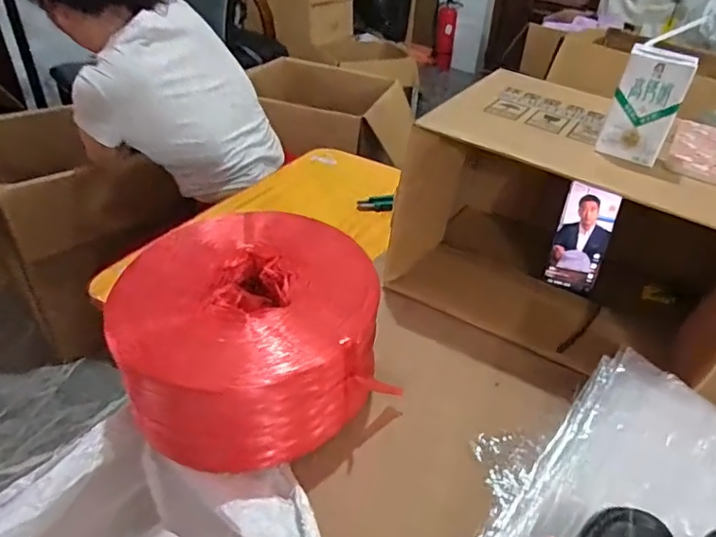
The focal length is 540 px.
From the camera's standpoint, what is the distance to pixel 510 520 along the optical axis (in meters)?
0.48

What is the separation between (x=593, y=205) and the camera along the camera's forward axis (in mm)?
740

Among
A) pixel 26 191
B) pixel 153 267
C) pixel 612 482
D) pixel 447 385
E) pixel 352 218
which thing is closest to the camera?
pixel 612 482

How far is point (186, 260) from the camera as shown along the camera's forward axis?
58.3 centimetres

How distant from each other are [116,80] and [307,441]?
92.3cm

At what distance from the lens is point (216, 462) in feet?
1.85

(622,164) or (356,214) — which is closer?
(622,164)

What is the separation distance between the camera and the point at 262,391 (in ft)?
1.62

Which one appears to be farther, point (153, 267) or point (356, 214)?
point (356, 214)

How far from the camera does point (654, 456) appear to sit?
512 mm

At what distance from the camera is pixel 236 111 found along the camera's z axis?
51.74 inches

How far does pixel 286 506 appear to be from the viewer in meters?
0.49

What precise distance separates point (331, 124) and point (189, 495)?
130.4cm

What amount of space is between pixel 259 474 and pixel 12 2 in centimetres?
235.0

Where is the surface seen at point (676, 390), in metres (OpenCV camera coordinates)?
(0.344, 0.132, 0.556)

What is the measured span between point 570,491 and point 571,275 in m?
0.36

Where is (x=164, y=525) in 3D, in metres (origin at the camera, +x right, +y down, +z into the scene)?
(-0.181, 0.242, 0.520)

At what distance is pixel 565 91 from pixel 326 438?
57.0 centimetres

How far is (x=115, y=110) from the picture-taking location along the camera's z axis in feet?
3.88

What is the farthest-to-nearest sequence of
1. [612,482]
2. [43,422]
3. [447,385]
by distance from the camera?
[43,422] > [447,385] > [612,482]

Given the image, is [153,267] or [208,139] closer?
[153,267]

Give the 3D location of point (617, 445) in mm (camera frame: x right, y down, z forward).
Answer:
(259, 177, 516)

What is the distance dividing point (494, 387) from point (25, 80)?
2.47 metres
